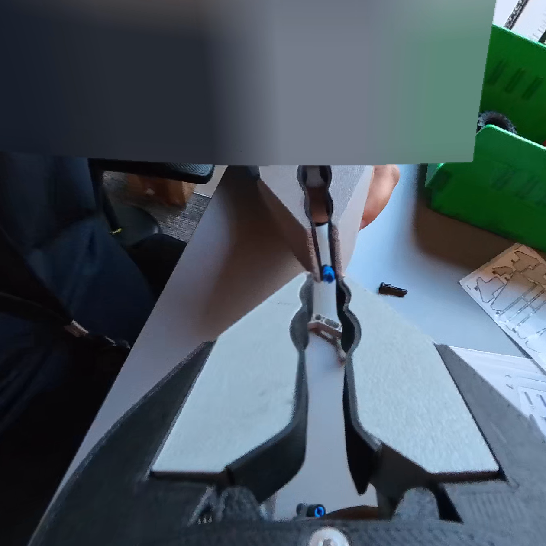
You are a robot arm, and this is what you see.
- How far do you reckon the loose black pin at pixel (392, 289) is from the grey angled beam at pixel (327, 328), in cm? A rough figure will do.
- Roughly 7 centimetres
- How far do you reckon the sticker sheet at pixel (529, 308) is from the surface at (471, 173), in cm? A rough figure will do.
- Roughly 14 centimetres
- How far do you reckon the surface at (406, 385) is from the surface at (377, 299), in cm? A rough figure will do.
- Roughly 4 centimetres
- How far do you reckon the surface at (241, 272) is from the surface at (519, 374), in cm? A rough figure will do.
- Roughly 24 centimetres
